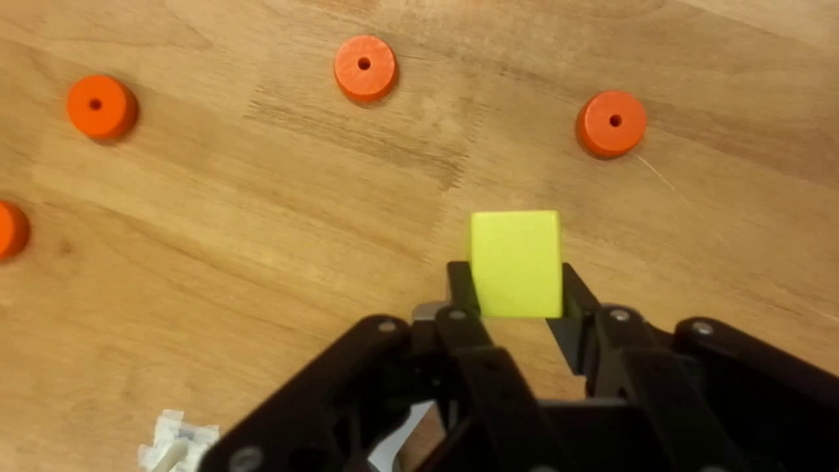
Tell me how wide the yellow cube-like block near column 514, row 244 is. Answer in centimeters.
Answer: 2.8cm
